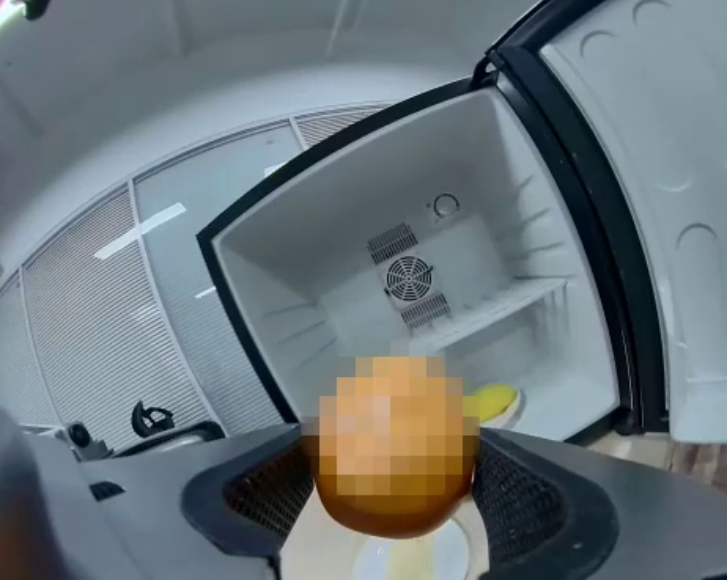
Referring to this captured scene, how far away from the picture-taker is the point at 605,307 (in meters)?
0.179

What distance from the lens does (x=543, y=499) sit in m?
0.034

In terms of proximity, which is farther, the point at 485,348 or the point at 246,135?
the point at 246,135

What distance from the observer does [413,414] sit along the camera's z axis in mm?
70

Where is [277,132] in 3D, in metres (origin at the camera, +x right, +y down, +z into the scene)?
(-0.592, -1.063, 1.457)

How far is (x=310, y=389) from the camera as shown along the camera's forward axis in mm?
297

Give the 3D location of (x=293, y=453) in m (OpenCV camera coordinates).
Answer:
(-0.025, 0.054, 0.068)

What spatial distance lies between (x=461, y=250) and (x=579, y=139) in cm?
27.6

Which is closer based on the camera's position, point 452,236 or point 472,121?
point 472,121

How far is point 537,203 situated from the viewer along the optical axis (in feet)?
0.737

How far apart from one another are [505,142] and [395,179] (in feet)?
0.524

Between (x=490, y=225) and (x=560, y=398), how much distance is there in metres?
0.303

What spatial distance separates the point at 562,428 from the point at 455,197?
15.95 inches

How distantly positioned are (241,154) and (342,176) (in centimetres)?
152.0

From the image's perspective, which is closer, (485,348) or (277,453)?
(277,453)

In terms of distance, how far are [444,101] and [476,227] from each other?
23.8 centimetres

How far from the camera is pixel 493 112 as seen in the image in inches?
8.38

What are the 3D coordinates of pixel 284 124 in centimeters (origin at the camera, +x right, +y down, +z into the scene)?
(-56.3, -113.9, 147.6)

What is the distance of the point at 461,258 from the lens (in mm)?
408

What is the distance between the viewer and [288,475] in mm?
64

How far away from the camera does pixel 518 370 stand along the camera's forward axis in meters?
0.370

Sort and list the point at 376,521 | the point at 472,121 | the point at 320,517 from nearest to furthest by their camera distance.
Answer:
the point at 376,521 < the point at 472,121 < the point at 320,517

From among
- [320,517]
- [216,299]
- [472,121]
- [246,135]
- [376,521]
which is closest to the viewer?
[376,521]
